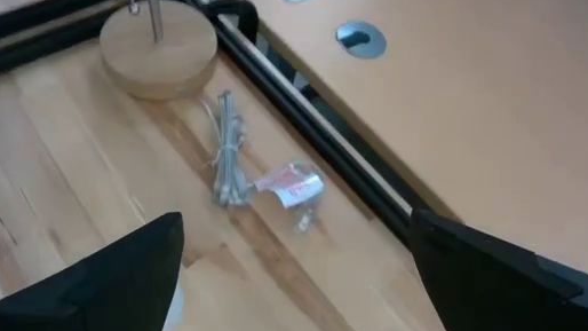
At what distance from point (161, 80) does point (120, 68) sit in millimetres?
51

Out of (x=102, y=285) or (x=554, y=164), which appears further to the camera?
(x=554, y=164)

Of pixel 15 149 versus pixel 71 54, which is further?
pixel 71 54

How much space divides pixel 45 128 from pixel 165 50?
163mm

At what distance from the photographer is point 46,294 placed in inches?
2.34

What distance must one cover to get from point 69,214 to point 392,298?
33.7cm

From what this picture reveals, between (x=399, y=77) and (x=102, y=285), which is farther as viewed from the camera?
(x=399, y=77)

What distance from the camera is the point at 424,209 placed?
45.4cm

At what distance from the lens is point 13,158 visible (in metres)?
0.380

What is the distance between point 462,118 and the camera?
51.7cm

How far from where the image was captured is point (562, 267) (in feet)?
0.242

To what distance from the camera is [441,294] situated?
0.094 meters

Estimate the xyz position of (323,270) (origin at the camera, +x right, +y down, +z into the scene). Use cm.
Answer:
(2.9, 10.7, 38.7)

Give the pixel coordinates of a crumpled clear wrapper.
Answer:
(291, 183)

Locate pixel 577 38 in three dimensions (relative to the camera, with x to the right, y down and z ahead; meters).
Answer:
(0.476, -0.214, 0.658)

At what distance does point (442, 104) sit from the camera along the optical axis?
1.715 feet

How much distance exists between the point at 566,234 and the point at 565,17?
43.4cm

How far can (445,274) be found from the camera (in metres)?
0.091
